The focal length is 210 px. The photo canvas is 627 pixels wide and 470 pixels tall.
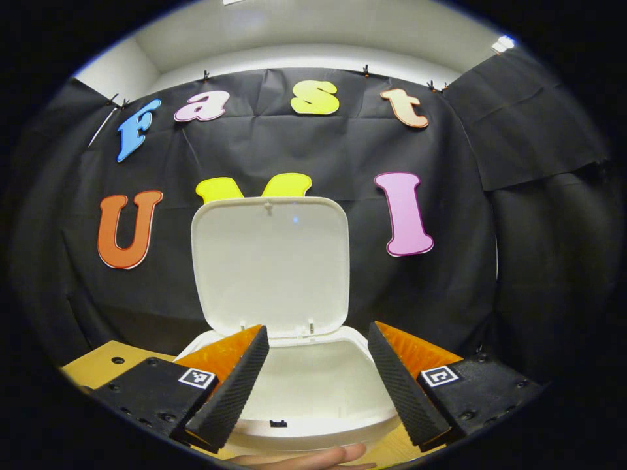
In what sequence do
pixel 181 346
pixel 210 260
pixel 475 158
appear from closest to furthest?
1. pixel 210 260
2. pixel 181 346
3. pixel 475 158

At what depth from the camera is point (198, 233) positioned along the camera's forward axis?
0.22m

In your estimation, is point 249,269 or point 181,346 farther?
point 181,346

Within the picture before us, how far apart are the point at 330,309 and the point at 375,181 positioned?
0.53 m

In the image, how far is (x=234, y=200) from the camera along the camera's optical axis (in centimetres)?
22.4

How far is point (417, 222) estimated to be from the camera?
60.8 cm

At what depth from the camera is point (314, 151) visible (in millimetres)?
627

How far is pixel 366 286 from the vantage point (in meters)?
0.62

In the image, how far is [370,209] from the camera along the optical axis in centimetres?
63.6

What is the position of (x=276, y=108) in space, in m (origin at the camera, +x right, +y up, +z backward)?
(-0.138, 0.516, -0.617)

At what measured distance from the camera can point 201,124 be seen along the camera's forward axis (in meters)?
0.55

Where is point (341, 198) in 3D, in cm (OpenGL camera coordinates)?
(8.7, 13.0, -63.0)

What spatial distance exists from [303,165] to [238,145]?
0.22 metres

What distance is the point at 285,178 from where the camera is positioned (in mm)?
588

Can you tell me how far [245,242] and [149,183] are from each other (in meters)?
0.55

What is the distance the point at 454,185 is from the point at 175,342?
1.06m

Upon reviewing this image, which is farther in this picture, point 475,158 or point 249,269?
point 475,158

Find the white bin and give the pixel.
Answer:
(298, 427)
